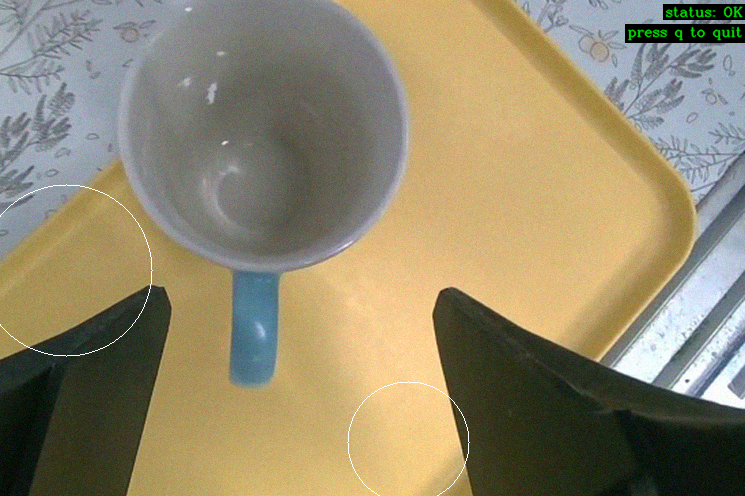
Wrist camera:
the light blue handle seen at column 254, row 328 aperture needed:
0.012 m
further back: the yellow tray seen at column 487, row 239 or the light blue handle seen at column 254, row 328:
the yellow tray
